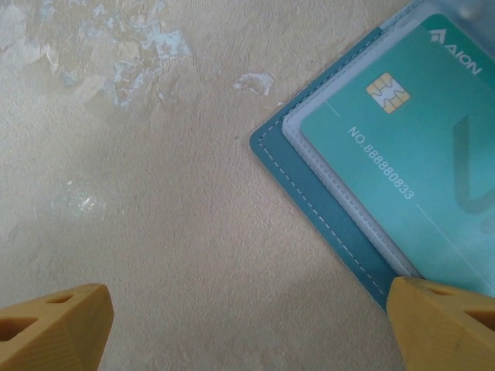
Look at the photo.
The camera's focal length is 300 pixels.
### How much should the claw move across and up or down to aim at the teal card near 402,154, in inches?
The offset is 1.9 inches right and 1.6 inches up.

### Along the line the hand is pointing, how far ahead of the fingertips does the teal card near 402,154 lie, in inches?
About 0.7 inches, forward only.

